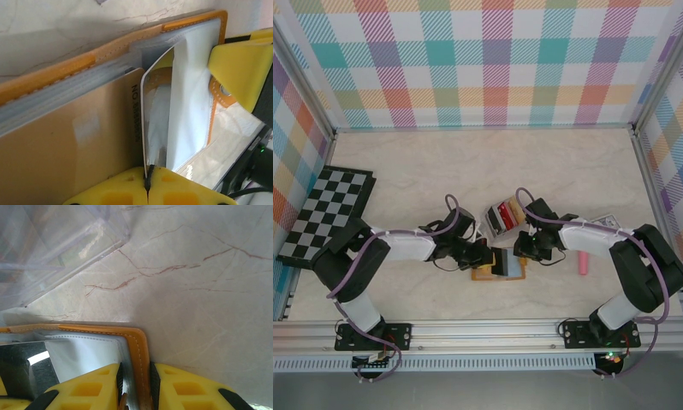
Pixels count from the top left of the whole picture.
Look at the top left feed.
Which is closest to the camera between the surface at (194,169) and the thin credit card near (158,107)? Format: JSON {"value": "thin credit card near (158,107)"}
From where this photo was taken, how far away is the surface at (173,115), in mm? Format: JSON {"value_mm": 113}
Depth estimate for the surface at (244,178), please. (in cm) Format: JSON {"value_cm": 34.2}
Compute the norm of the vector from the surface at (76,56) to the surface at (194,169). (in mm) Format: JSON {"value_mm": 163}
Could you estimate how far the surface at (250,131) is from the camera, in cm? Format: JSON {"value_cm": 32.6}
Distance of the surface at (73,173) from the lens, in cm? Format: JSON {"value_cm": 6.6}
